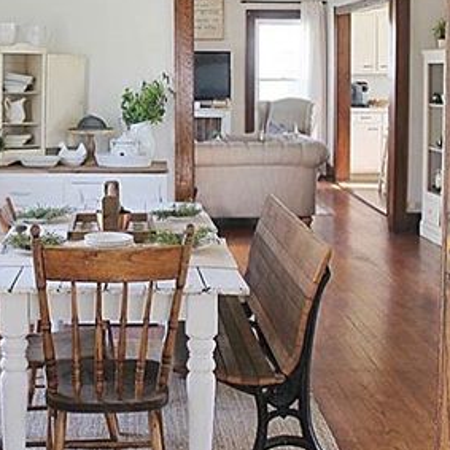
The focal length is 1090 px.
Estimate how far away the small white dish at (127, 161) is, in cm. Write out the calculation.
Opposite edges: (96, 159), (152, 162)
True size ≈ 32.1 cm
Size in the image = √((152 - 96)² + (162 - 159)²) = 56 px
Distance = focal length × true size / size in the image = 1090 × 32.1 / 56 = 624.8 cm
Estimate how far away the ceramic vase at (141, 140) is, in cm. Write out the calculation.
Opposite edges: (149, 122), (149, 158)
True size ≈ 21.1 cm
Size in the image = 158 - 122 = 36 px
Distance = focal length × true size / size in the image = 1090 × 21.1 / 36 = 638.9 cm
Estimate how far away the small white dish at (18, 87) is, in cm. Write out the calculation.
Opposite edges: (4, 85), (27, 89)
True size ≈ 14.0 cm
Size in the image = √((27 - 4)² + (89 - 85)²) = 23 px
Distance = focal length × true size / size in the image = 1090 × 14.0 / 23 = 663.5 cm
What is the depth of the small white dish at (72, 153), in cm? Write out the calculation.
Opposite edges: (58, 154), (87, 154)
True size ≈ 16.9 cm
Size in the image = 87 - 58 = 29 px
Distance = focal length × true size / size in the image = 1090 × 16.9 / 29 = 635.2 cm
